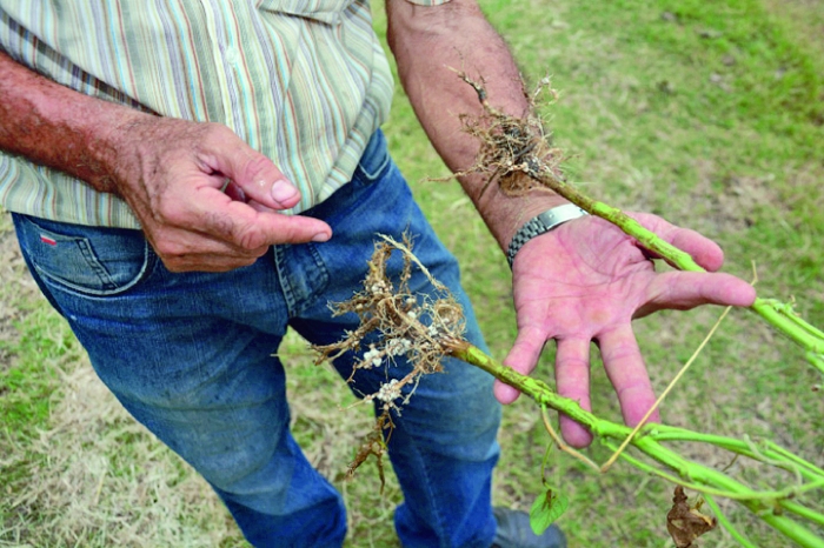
Estimate the camera's range to point (118, 41). Use mm. Roughly is fine. Tell me briefly. -> Depth: 707 millimeters.
Estimate how far point (58, 82) lies from the wristwatch at (542, 226) in the physical scene. Use mm. Roughly is fine. Tell me briefly. -> Somewhere around 399 millimeters.
From the camera, how far is point (74, 118), in mm? Roughly is fine. Answer in a sentence. -> The camera is 711 millimeters from point (74, 118).
What's the camera depth reading for the wristwatch, in mm? Roughly is fine. Answer in a sentence. -> The depth is 810 millimeters.
